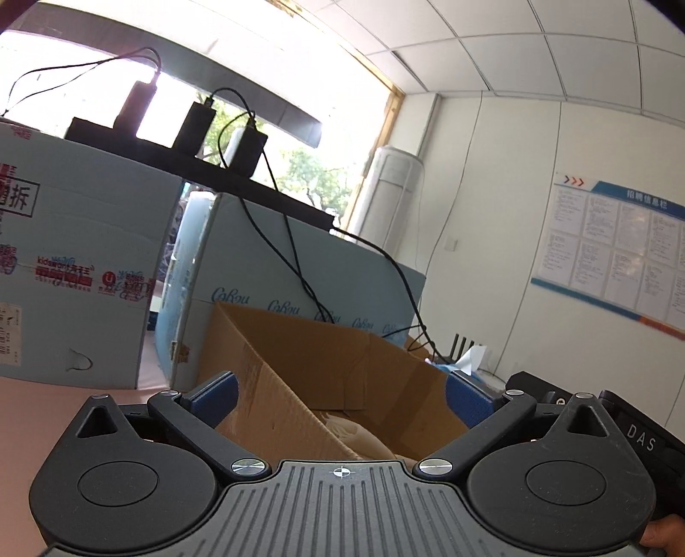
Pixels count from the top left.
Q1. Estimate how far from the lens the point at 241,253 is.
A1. 39.8 cm

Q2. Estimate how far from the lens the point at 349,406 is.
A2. 51.4 cm

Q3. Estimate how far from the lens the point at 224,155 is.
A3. 38.6 cm

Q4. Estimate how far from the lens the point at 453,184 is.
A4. 211.9 cm

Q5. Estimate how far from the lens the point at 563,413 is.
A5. 7.3 cm

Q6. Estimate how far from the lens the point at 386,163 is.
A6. 189.7 cm

